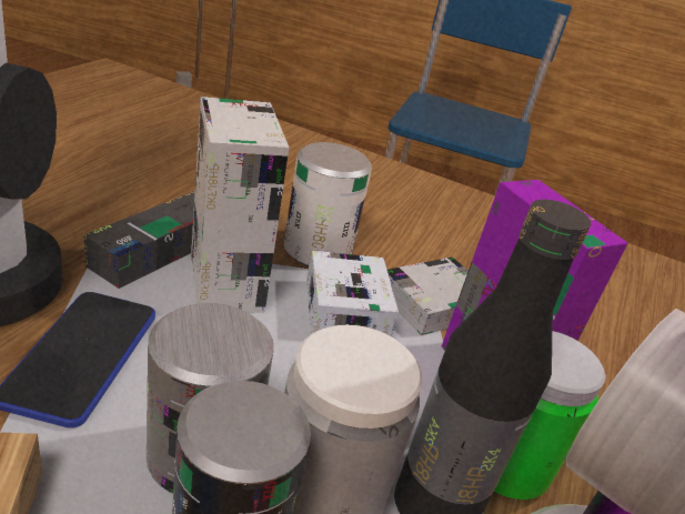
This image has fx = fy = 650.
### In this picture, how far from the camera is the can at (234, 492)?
292 mm or so.

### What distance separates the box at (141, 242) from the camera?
It's 580 mm away.

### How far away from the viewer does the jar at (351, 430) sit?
It's 340 mm away.

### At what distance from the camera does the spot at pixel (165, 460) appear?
Looks like 392 mm.

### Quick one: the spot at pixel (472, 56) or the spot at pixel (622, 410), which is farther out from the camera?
I'd go with the spot at pixel (472, 56).

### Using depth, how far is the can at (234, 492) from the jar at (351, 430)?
Roughly 75 mm.

